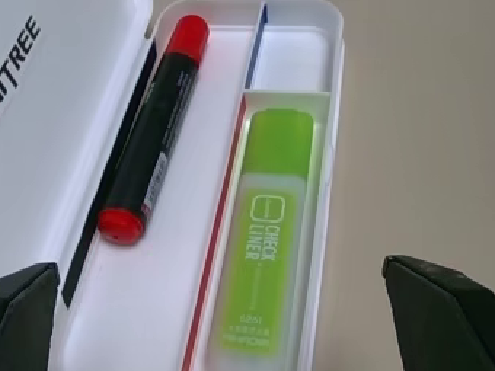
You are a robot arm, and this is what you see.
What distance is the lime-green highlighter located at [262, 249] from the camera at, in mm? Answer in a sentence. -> The lime-green highlighter located at [262, 249] sits 198 millimetres from the camera.
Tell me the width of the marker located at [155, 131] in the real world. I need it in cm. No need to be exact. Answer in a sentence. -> Edge to edge, the marker located at [155, 131] spans 2 centimetres.
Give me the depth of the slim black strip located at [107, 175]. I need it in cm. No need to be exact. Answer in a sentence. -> Relative to the camera, the slim black strip located at [107, 175] sits at a depth of 23 centimetres.
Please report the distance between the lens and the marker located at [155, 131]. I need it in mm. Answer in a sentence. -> The distance between the lens and the marker located at [155, 131] is 232 millimetres.
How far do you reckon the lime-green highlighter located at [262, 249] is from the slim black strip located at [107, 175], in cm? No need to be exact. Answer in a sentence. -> The real-world distance between the lime-green highlighter located at [262, 249] and the slim black strip located at [107, 175] is approximately 7 centimetres.
